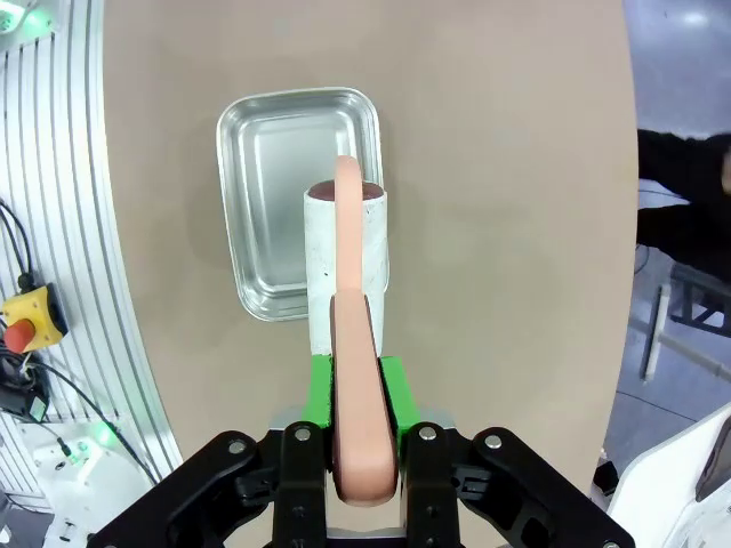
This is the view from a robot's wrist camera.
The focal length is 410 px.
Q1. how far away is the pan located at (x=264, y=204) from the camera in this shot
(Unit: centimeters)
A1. 37.0 cm

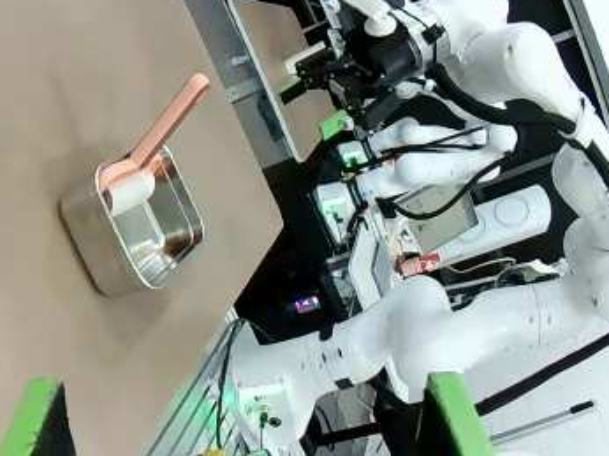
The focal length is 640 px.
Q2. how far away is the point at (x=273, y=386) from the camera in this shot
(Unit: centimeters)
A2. 106.9 cm

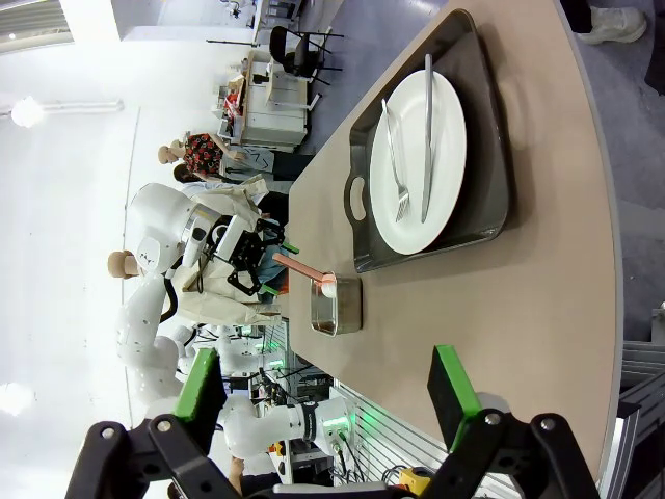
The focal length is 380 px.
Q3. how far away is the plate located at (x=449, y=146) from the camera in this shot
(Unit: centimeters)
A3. 43.4 cm

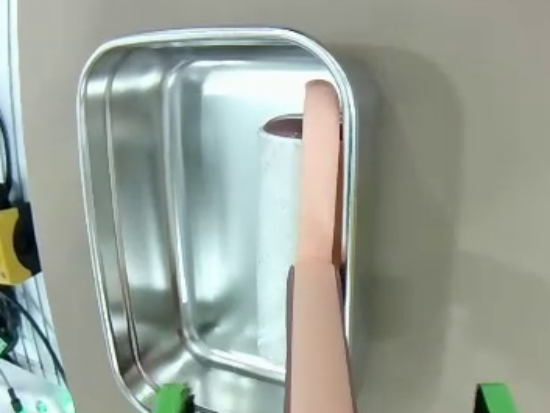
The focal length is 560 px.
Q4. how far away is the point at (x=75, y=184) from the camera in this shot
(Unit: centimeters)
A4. 33.4 cm

